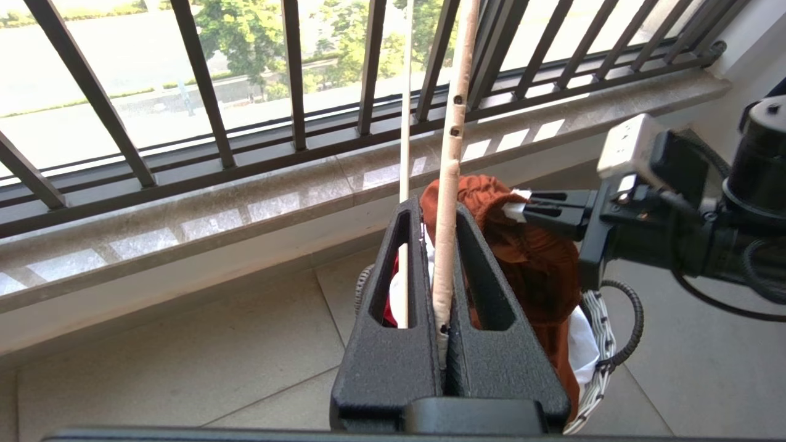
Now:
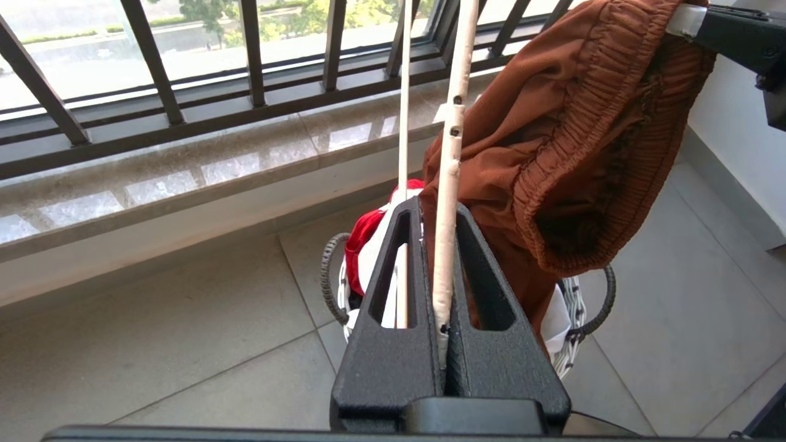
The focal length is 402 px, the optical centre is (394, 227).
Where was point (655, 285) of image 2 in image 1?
[697, 321]
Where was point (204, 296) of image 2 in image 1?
[246, 327]
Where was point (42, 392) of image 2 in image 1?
[100, 413]
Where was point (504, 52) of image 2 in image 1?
[527, 95]
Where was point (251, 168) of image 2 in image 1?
[292, 206]
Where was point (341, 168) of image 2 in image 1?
[374, 205]
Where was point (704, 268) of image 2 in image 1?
[752, 305]
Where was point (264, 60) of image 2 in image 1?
[305, 108]
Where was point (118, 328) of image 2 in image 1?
[167, 355]
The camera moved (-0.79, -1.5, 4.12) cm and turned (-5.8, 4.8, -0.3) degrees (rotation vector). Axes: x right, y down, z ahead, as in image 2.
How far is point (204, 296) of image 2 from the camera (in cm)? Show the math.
In image 1: (246, 327)
Lens distortion: small
Corrected for the turn = (246, 327) rotated by (5.8, -4.8, 0.3) degrees = (209, 287)
Shift in y = 287 - 296 = -9 px, too small to triangulate
Estimated depth ≈ 84.1 cm
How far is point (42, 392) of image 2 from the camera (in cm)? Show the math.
In image 1: (100, 413)
Lens distortion: small
Corrected for the turn = (100, 413) rotated by (5.8, -4.8, 0.3) degrees = (58, 375)
Shift in y = 375 - 392 = -17 px
Pixels from centre = 375 - 227 = 148 px
Depth = (focal length × move down - pixels from centre × move ahead) / shift = (402 × (-1.5) - 148 × 4.12) / (-17) = (-603 - 609.76) / (-17) = -1212.76 / (-17) = 71.3 cm
